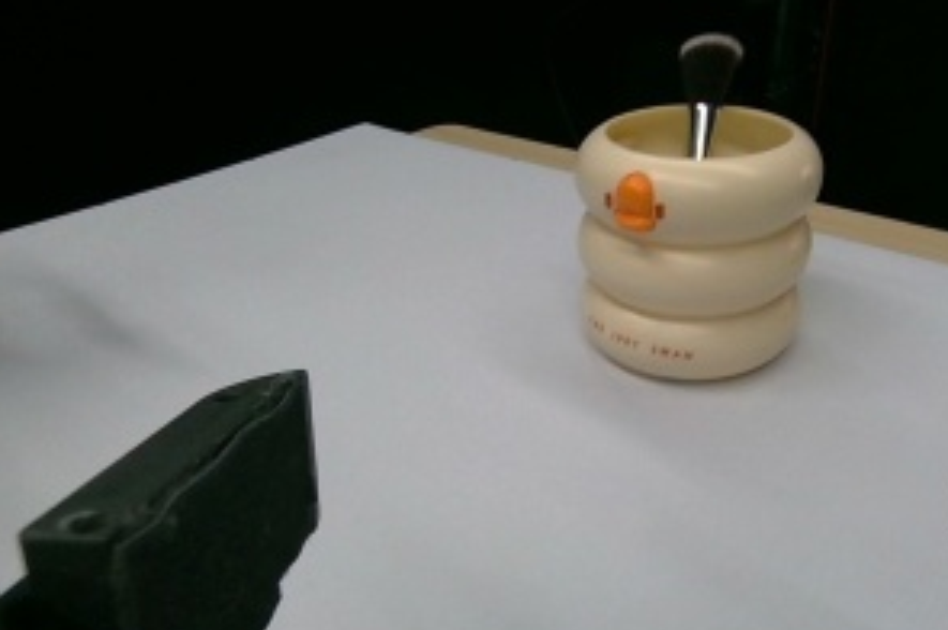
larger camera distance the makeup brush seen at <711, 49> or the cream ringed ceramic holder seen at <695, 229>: the makeup brush
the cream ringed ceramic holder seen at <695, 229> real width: 10 centimeters
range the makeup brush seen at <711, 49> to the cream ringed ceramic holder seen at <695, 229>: 10 centimeters
